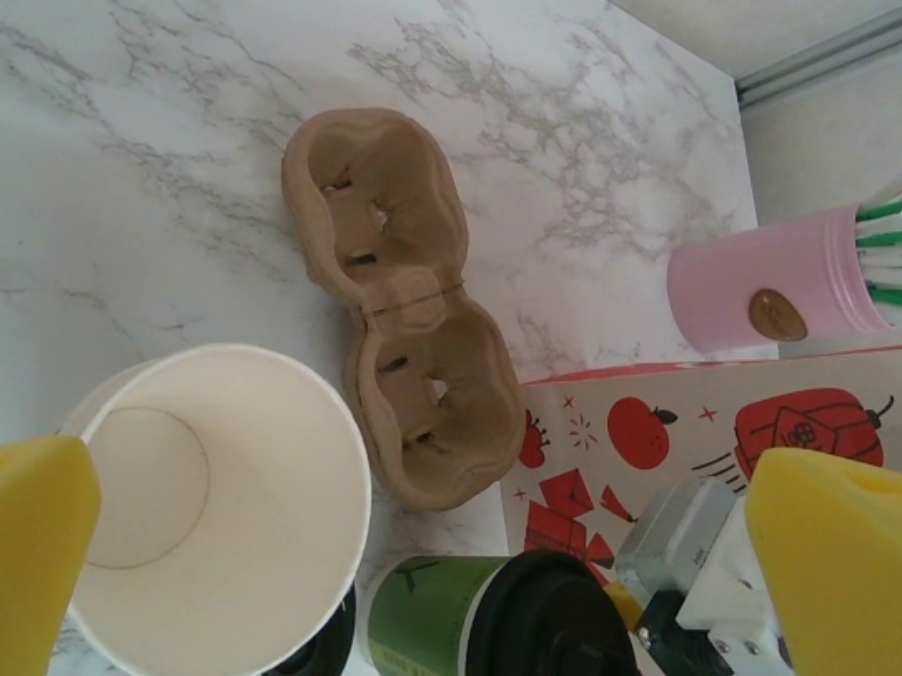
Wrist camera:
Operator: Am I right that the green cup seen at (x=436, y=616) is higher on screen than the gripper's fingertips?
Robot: no
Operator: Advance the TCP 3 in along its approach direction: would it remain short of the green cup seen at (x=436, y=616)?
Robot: yes
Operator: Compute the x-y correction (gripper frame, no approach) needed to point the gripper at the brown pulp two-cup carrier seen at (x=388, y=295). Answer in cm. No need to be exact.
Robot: 2 cm left and 10 cm down
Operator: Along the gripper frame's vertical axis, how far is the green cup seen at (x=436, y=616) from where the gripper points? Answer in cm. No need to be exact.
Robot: 20 cm down
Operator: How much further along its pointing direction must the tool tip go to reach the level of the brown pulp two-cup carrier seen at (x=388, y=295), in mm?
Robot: roughly 221 mm
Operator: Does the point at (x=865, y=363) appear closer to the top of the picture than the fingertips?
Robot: yes
